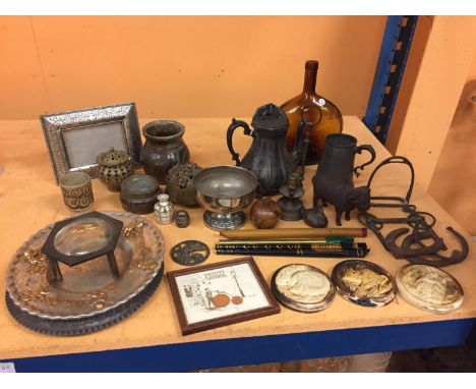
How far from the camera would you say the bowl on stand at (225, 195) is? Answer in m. 1.45
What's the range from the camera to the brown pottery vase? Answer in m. 1.54
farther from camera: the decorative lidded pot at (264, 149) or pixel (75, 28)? pixel (75, 28)
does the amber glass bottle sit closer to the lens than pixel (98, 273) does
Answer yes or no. No.
